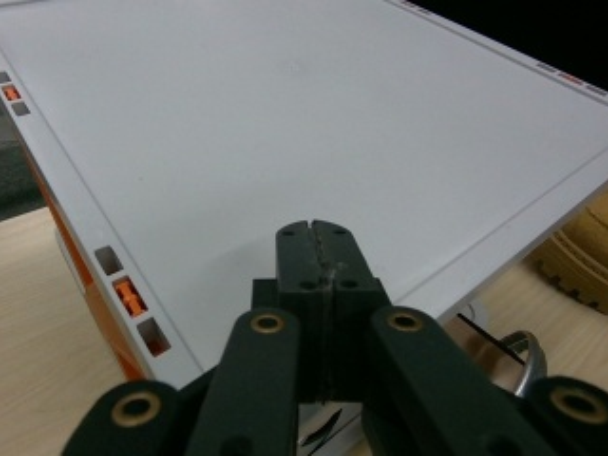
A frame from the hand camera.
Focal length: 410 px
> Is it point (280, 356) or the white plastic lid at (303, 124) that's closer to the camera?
Point (280, 356)
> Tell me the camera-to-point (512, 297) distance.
About 34.3 centimeters
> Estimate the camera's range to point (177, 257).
About 10.1 centimeters
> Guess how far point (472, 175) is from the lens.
About 14.7 centimeters
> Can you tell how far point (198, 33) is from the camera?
About 20.1 centimeters
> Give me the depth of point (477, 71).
About 21.0 centimeters
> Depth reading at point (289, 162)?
About 14.0 centimeters
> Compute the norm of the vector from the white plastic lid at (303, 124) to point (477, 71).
About 10.5 centimeters
